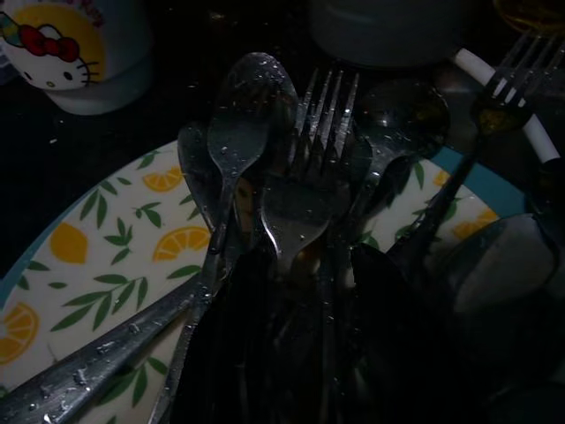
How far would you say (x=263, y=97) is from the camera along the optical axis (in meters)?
0.14

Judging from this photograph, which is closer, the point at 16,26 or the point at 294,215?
the point at 294,215

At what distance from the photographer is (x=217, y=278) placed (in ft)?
0.39

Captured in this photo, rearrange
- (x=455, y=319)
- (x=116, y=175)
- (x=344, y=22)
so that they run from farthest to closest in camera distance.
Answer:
(x=344, y=22)
(x=116, y=175)
(x=455, y=319)

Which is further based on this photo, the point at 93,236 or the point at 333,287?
the point at 93,236

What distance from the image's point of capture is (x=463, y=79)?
23.7 cm

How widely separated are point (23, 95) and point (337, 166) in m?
0.23

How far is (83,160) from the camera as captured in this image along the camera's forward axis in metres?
0.19

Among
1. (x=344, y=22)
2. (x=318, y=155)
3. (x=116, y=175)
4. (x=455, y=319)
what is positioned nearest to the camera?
(x=455, y=319)

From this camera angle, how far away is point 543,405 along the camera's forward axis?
0.08m

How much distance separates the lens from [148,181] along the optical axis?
154 mm

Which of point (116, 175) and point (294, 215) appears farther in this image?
point (116, 175)

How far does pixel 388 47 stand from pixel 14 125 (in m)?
0.23

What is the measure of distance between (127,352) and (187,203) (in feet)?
0.20

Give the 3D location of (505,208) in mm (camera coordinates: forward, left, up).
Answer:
(133, -81, -1)

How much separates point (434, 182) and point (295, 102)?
0.06 meters

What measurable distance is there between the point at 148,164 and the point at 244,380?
0.382 feet

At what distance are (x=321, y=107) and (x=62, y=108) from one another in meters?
0.17

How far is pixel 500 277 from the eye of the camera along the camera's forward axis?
10.2 cm

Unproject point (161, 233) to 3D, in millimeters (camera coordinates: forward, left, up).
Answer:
(142, 49, -11)

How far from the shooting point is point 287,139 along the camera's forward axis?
5.09 inches

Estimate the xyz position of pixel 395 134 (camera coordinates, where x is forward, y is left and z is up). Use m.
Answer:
(0.152, -0.046, 0.030)

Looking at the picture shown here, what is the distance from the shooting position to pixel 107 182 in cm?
15.2
